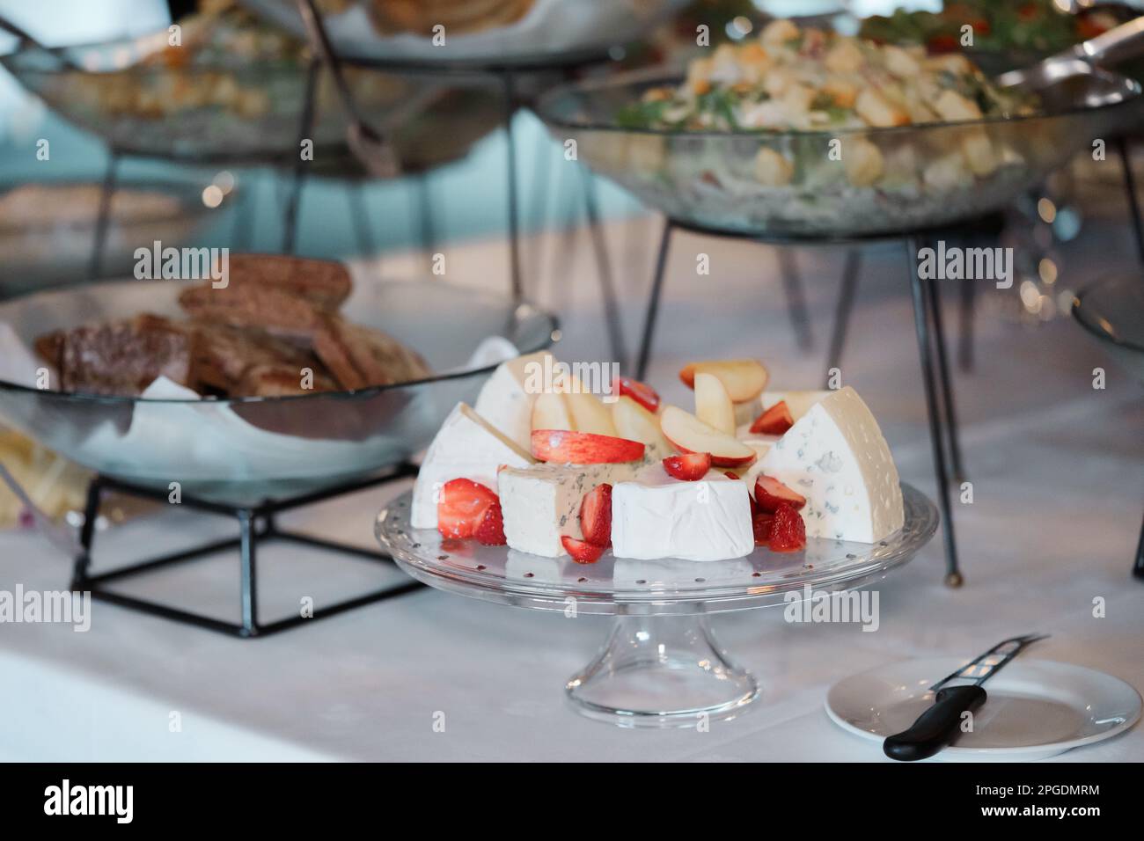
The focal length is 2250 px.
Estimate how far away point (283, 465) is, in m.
1.443
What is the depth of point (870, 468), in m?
1.257
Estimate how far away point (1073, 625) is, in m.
1.432
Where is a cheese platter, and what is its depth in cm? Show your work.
Location: (655, 516)
Endpoints: (376, 525), (934, 516)
Apparent size = √((934 - 376)² + (525 - 516)²) = 558 px
Real size ≈ 31.2 cm
Depth = focal length × real size / apparent size = 2250 × 31.2 / 558 = 125.8 cm
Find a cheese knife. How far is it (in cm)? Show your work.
Location: (953, 703)
Endpoints: (891, 759), (1047, 634)
Apparent size = √((1047 - 891)² + (759 - 634)²) = 200 px
Real size ≈ 10.8 cm
Depth = focal length × real size / apparent size = 2250 × 10.8 / 200 = 121.5 cm
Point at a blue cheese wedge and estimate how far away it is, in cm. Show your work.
Location: (839, 471)
Endpoints: (808, 408), (876, 541)
Apparent size = √((876 - 808)² + (541 - 408)²) = 149 px
Real size ≈ 8.3 cm
Depth = focal length × real size / apparent size = 2250 × 8.3 / 149 = 125.3 cm
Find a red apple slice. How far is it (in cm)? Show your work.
Location: (583, 448)
Endpoints: (532, 443), (641, 452)
Apparent size = √((641 - 532)² + (452 - 443)²) = 109 px
Real size ≈ 6.2 cm
Depth = focal length × real size / apparent size = 2250 × 6.2 / 109 = 128.0 cm
